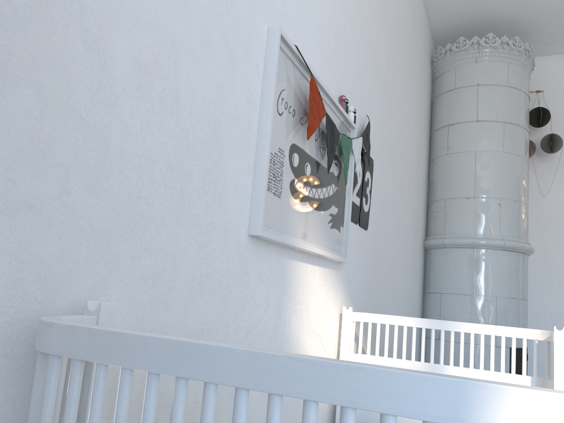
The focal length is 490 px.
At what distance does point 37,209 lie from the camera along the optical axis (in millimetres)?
588

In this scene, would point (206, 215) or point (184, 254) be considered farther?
point (206, 215)

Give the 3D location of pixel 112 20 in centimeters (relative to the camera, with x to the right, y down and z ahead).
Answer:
(-24, -27, 70)

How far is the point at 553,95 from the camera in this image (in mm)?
3935

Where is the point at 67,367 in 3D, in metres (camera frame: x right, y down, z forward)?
(-0.27, 0.20, 0.63)

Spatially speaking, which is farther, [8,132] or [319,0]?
[319,0]

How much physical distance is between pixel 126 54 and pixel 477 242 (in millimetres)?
3016

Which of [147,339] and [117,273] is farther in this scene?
[117,273]

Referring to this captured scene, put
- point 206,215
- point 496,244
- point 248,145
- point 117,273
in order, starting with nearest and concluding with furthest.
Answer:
point 117,273 < point 206,215 < point 248,145 < point 496,244

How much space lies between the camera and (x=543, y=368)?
143 inches

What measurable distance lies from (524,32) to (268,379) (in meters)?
4.05

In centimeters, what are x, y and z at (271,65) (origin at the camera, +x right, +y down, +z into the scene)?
(-2, -34, 114)

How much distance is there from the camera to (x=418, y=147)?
3.32 meters

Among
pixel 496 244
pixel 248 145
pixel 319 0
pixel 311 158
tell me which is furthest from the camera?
pixel 496 244

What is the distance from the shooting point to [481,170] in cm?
340

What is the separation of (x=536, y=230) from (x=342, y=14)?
2864mm

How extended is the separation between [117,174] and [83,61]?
0.16 metres

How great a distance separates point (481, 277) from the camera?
3.28 meters

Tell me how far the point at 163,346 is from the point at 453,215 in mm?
3269

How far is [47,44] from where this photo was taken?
60 centimetres

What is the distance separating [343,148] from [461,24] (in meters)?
2.64

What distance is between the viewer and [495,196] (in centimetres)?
336

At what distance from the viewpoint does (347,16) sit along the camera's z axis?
175 cm
